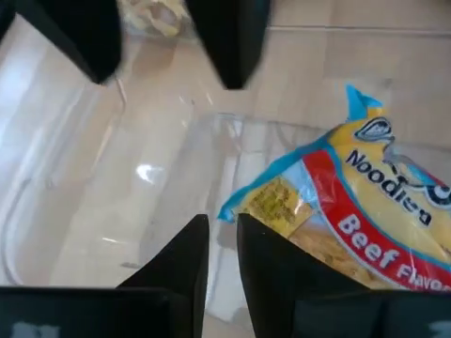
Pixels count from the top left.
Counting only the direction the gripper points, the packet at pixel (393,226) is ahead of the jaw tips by 0.023 metres.
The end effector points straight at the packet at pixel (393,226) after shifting 0.080 metres right and 0.014 metres down.
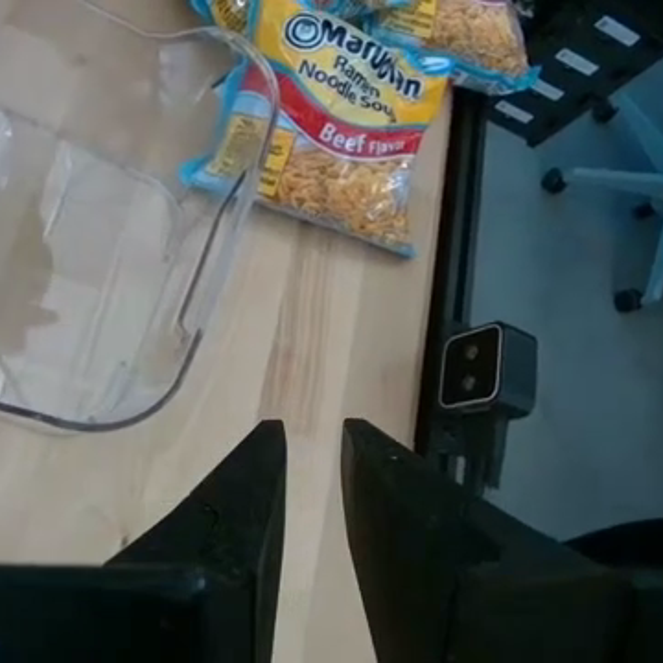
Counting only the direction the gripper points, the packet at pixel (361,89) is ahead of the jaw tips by 0.254 metres.
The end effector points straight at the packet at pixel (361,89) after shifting 0.048 metres right and 0.072 metres up.
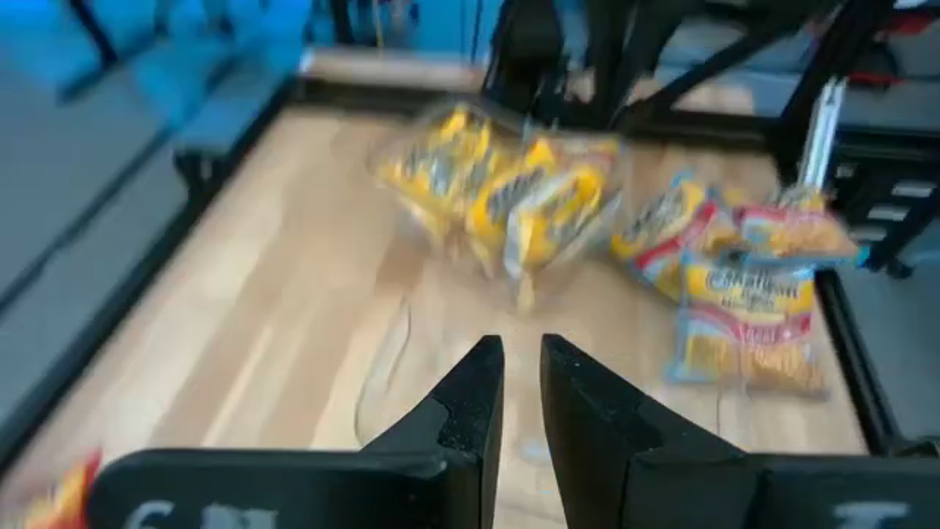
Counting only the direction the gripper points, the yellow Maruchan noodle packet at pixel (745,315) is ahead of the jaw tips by 0.289 metres.
